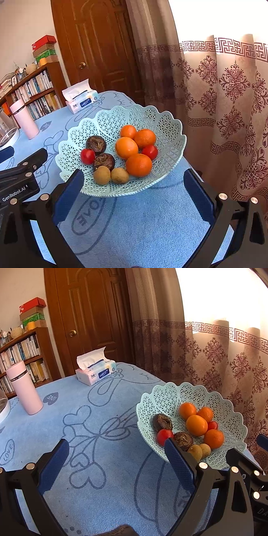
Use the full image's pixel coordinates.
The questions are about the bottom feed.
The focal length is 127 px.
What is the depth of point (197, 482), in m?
0.053
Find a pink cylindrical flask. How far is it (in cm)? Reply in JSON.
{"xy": [25, 389], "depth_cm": 29.1}
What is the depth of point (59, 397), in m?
0.387
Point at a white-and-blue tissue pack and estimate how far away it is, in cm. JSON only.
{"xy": [96, 371], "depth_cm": 40.7}
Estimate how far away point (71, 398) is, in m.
0.364
